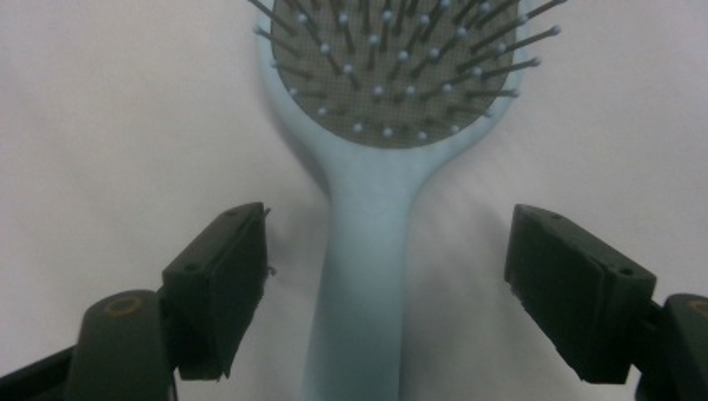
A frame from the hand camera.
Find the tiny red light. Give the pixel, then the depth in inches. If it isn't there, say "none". none
Looking at this photo, what's the depth of the surface at (601,246) in inches? About 2.8 in.
